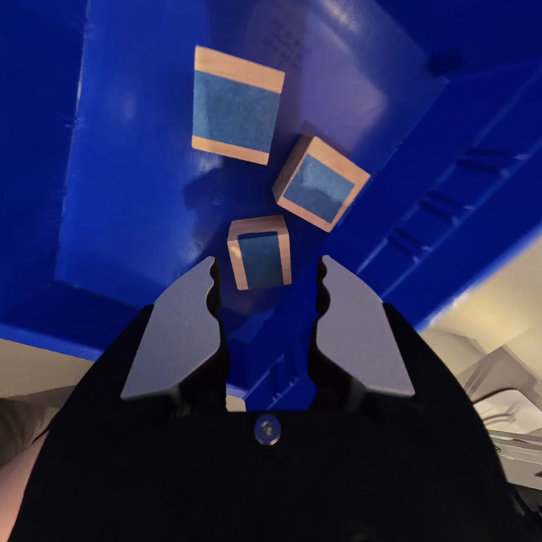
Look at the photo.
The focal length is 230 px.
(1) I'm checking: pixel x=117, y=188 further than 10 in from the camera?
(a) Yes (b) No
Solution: (b)
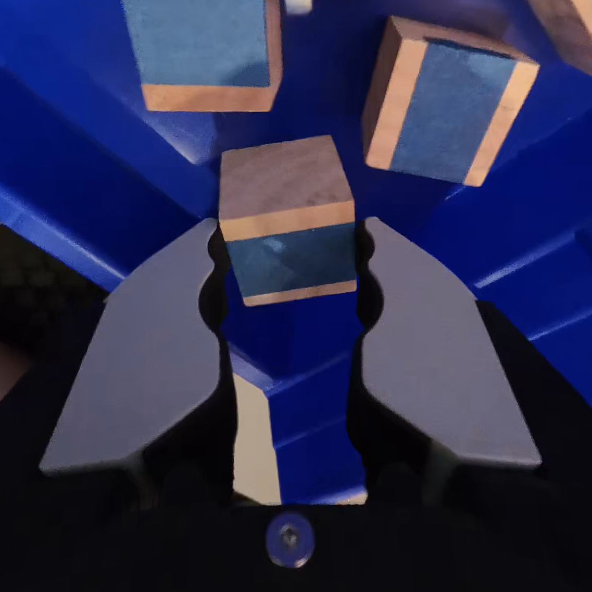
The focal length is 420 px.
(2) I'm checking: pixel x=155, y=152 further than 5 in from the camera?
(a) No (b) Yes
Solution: (b)
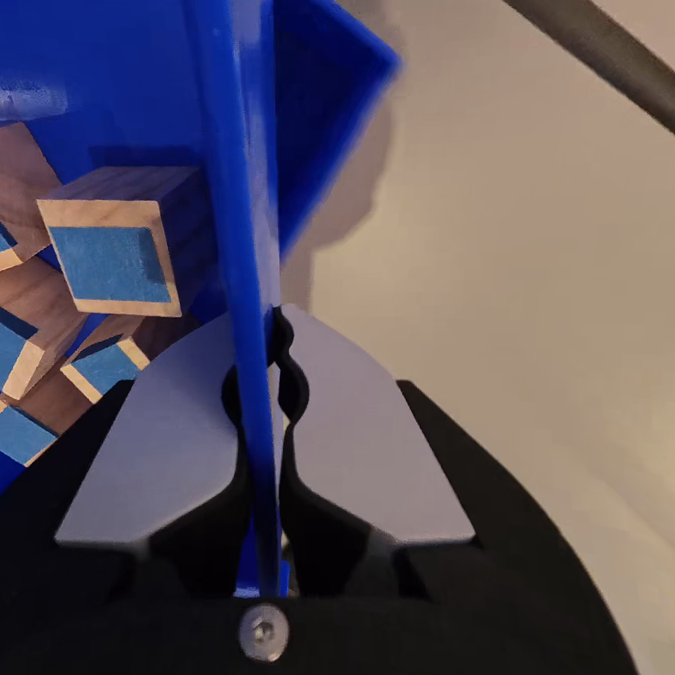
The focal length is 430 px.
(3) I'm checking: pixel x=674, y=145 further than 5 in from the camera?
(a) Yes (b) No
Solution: (a)
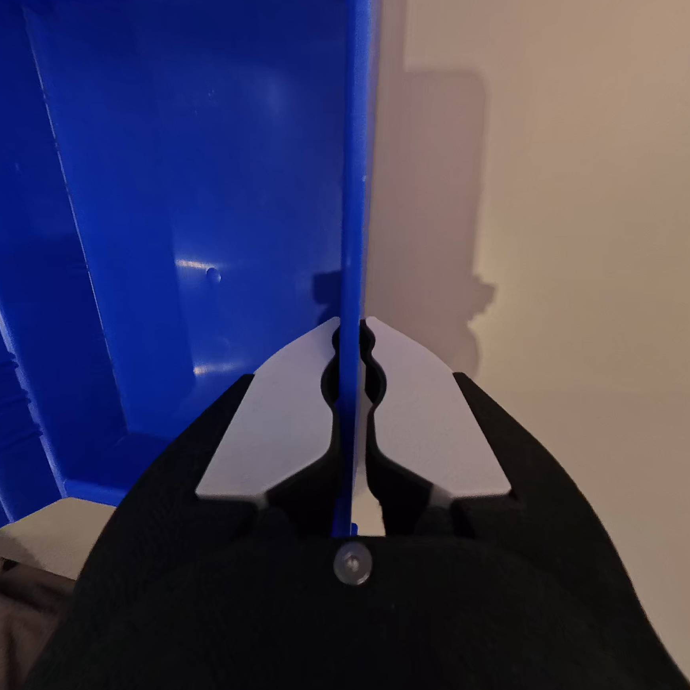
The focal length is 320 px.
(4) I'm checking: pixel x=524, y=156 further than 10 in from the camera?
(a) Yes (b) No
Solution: (b)
